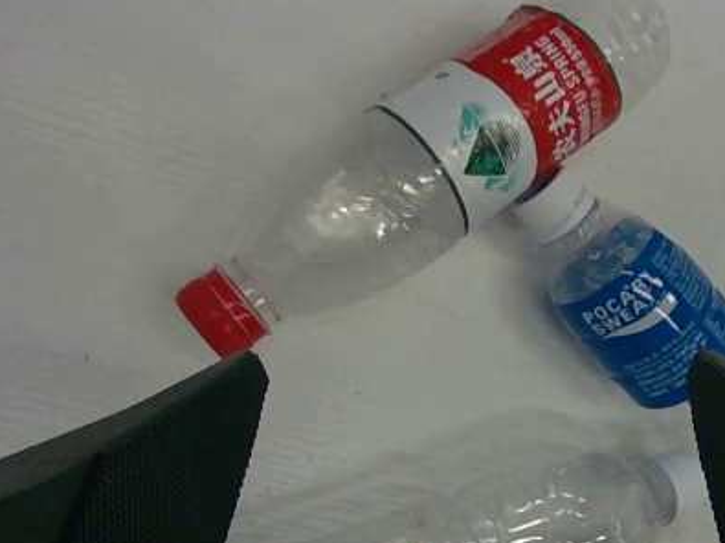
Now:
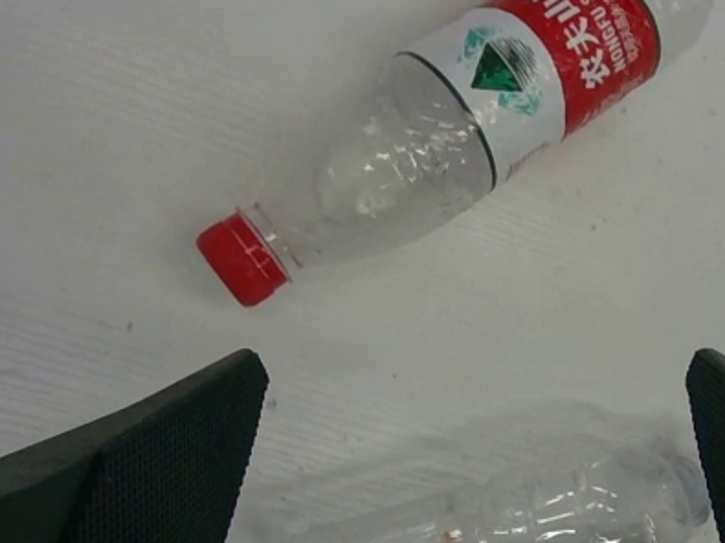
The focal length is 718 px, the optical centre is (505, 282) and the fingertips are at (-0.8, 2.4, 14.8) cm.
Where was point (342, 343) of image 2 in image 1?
[313, 375]
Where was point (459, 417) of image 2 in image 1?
[426, 432]
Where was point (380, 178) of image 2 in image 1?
[356, 228]
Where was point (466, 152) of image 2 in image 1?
[438, 200]
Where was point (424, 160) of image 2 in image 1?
[399, 208]
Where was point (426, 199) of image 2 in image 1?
[401, 247]
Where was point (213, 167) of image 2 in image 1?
[191, 225]
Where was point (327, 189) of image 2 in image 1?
[304, 241]
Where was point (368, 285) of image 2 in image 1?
[342, 325]
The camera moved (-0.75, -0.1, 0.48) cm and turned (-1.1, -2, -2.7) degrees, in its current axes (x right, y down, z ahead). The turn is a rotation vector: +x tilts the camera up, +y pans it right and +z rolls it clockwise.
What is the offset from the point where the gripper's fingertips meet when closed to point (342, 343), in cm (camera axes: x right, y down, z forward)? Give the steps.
Same point in image 1: (313, 375)
Lens distortion: small
With the camera's turn undone = (313, 375) rotated by (1.1, 2, 2.7) degrees = (336, 352)
Parallax in y = 352 - 343 = 9 px, too small to triangulate
Estimated depth ~ 29.9 cm
Right of the camera = (x - centre x) * depth / focal length = (342 - 505) * 29.9 / 718 = -6.8 cm
Down from the camera = (y - centre y) * depth / focal length = (343 - 282) * 29.9 / 718 = 2.5 cm
From the fingertips = (right, down, depth) - fingertips = (-6.8, 2.5, 29.9) - (-0.8, 2.4, 14.8) = (-6.0, 0.1, 15.1) cm
Between the fingers? no
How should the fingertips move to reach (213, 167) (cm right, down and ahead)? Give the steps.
Same point in image 1: (191, 225)
Lens distortion: too large to triangulate
Estimated depth ~ 27.7 cm
Right of the camera = (x - centre x) * depth / focal length = (213 - 505) * 27.7 / 718 = -11.3 cm
Down from the camera = (y - centre y) * depth / focal length = (167 - 282) * 27.7 / 718 = -4.4 cm
From the fingertips = (right, down, depth) - fingertips = (-11.3, -4.4, 27.7) - (-0.8, 2.4, 14.8) = (-10.5, -6.8, 12.9) cm
Between the fingers? no
